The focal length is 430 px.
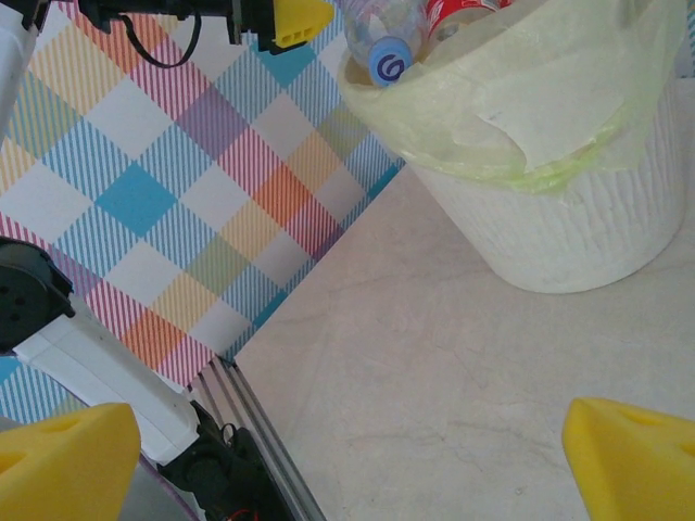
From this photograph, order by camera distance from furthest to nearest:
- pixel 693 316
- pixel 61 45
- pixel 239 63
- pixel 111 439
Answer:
pixel 239 63 → pixel 61 45 → pixel 693 316 → pixel 111 439

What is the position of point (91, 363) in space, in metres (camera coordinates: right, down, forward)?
(-0.231, 0.093, 0.389)

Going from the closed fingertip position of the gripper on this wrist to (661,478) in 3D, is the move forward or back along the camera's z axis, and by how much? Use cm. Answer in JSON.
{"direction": "back", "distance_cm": 2.7}

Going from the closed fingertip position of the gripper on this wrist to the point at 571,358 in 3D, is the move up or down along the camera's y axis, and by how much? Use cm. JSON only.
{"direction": "down", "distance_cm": 5.9}

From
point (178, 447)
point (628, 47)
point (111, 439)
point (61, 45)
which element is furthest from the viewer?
point (61, 45)

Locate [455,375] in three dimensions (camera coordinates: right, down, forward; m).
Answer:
(0.127, 0.127, 0.479)

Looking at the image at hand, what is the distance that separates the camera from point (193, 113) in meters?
0.680

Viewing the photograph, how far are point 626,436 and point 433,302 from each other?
50.1 cm

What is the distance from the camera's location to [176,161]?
68.6cm

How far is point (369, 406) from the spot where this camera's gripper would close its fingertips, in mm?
456

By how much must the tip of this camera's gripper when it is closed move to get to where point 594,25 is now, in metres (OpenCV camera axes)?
(0.150, -0.178, 0.162)

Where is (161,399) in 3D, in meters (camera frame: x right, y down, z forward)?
(-0.186, 0.142, 0.436)

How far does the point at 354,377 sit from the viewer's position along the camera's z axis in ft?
1.868

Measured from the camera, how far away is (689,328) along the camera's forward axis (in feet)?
1.211

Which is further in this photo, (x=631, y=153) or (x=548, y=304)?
(x=548, y=304)

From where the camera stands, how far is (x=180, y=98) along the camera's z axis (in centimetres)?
66.5

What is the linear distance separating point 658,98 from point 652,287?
0.650 feet

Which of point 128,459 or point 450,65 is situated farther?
point 450,65

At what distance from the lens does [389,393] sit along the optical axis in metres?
0.518

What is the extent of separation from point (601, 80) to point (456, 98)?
0.090m

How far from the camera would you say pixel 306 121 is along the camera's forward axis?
2.549 ft

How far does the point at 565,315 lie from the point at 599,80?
0.834 ft

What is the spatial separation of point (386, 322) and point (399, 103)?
349mm

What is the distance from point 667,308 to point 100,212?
732 mm

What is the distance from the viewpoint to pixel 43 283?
1.131 feet

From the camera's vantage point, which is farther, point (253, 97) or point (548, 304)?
point (253, 97)

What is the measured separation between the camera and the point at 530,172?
1.075 ft
